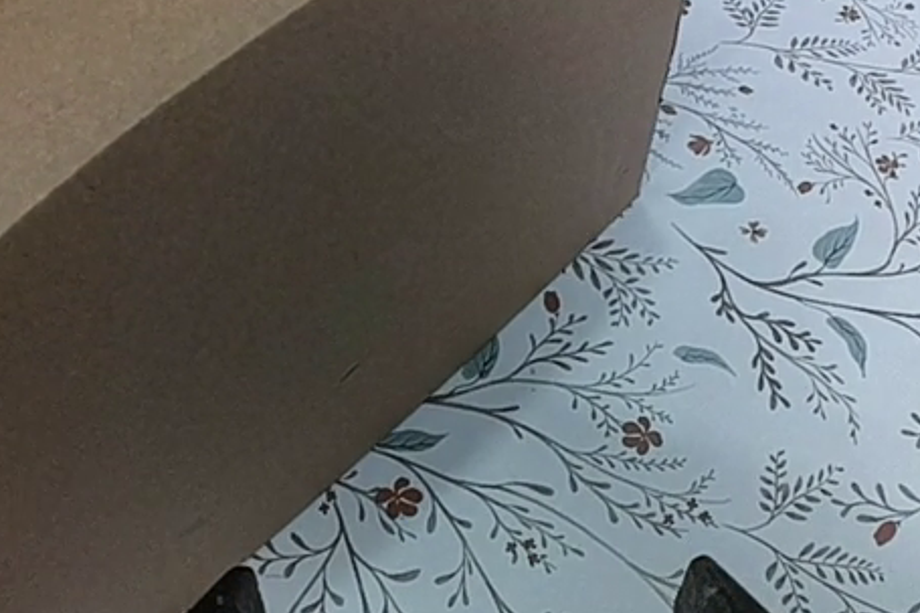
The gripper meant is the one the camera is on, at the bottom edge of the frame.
You point straight at the cardboard @ (180, 213) after moving 4.4 centimeters left and 4.9 centimeters up.
